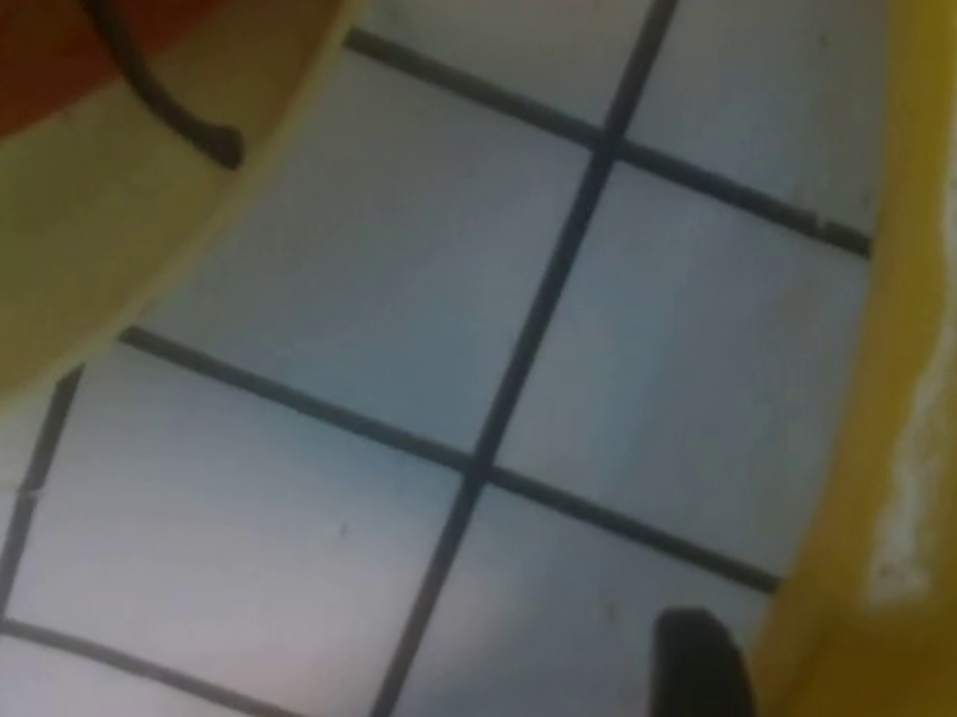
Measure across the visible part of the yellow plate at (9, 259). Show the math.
True span ≈ 2.4 cm
Edges: (58, 115), (160, 286)
Apparent span = √((160 - 58)² + (286 - 115)²) = 199 px
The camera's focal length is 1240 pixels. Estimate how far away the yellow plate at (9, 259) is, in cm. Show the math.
Depth = focal length × true span / apparent span = 1240 × 2.4 / 199 = 15.0 cm
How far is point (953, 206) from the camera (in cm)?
11.7
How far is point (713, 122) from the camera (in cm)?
15.1
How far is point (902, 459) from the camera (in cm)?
11.9
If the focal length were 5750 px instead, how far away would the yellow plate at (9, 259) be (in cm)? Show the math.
Depth = focal length × true span / apparent span = 5750 × 2.4 / 199 = 69.3 cm
